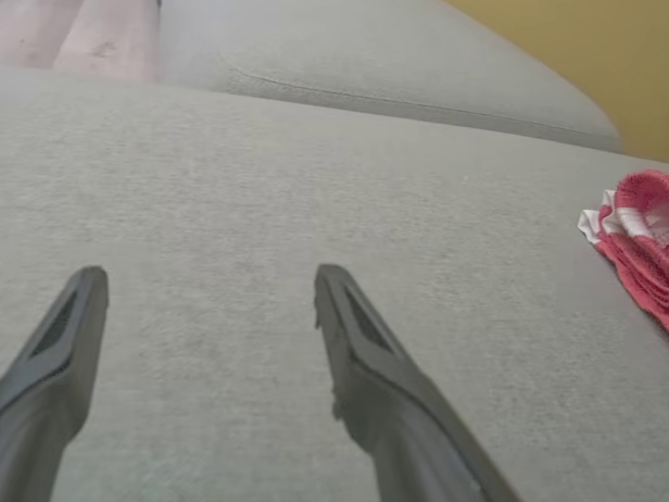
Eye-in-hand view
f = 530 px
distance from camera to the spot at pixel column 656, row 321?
28 centimetres

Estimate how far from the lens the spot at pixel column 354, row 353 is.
9 centimetres

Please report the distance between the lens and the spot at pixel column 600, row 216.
34 centimetres

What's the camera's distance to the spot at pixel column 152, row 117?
31 centimetres

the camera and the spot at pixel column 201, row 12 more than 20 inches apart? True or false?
true

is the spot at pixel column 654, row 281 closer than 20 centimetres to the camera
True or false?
false

